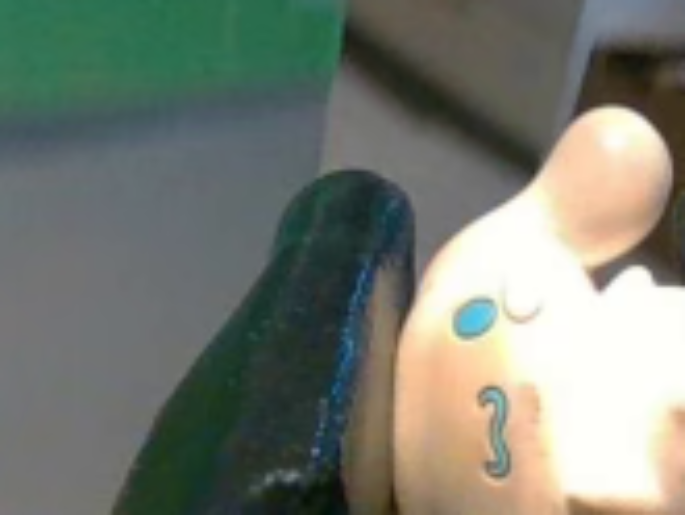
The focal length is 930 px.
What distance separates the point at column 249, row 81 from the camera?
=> It's about 49.6 centimetres away.
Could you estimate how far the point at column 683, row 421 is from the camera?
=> I'd say 7.3 centimetres.
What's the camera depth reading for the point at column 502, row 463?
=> I'd estimate 7.5 centimetres.
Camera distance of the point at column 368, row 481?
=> The depth is 6.9 centimetres.
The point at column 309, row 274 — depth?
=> Maybe 7.7 centimetres.
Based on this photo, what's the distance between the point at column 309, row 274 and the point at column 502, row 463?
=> The distance is about 2.2 centimetres.
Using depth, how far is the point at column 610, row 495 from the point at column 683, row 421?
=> I'd say 0.9 centimetres.
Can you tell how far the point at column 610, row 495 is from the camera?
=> 7.5 centimetres.
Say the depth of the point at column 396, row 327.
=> About 7.8 centimetres.
